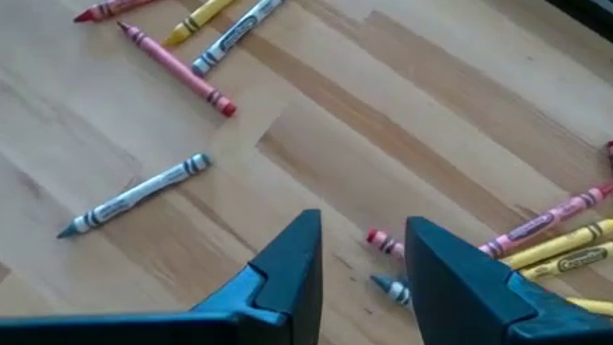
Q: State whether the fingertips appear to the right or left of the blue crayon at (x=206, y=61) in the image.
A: right
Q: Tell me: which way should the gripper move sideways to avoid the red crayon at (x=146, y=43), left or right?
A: right
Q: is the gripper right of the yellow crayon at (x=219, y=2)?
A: yes
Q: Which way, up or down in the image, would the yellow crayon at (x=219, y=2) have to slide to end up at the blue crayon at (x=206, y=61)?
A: down
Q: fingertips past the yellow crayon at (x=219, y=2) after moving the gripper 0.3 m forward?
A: yes
